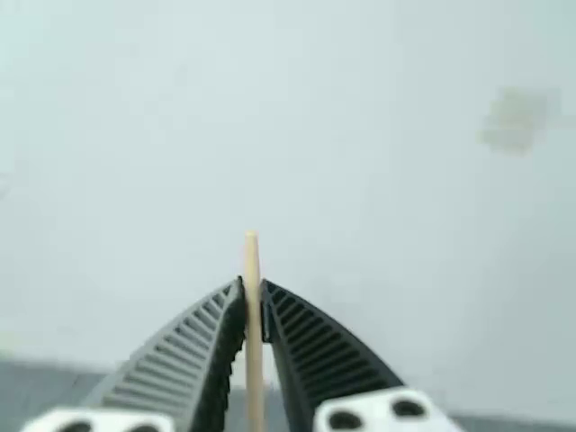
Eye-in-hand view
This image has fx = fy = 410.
Looking at the spot at pixel (x=200, y=248) and the spot at pixel (x=56, y=61), what sits nearer the lens is the spot at pixel (x=56, y=61).
The nearer to the camera, of the spot at pixel (x=133, y=239) and the spot at pixel (x=92, y=64), is the spot at pixel (x=92, y=64).
Of the spot at pixel (x=178, y=166) and the spot at pixel (x=518, y=399), the one nearer the lens is the spot at pixel (x=178, y=166).
The distance between the lens and the spot at pixel (x=224, y=166) is 40.7 centimetres.
The distance separating the spot at pixel (x=200, y=248) and the spot at pixel (x=224, y=166) is roughly 10.2 centimetres.
